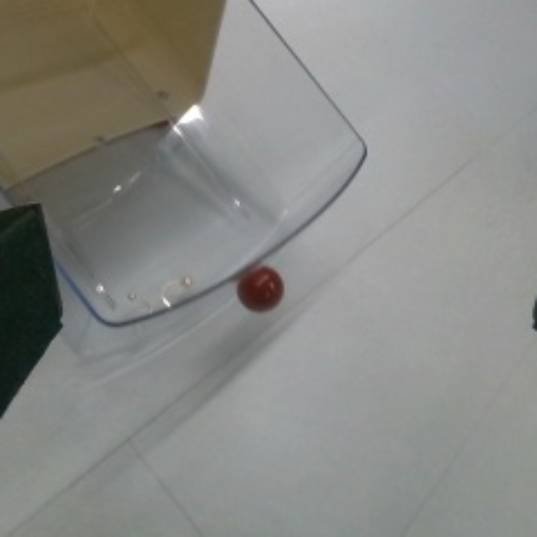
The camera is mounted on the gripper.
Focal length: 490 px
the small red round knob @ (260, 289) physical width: 1.6 centimeters
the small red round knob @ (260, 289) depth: 17.2 centimeters
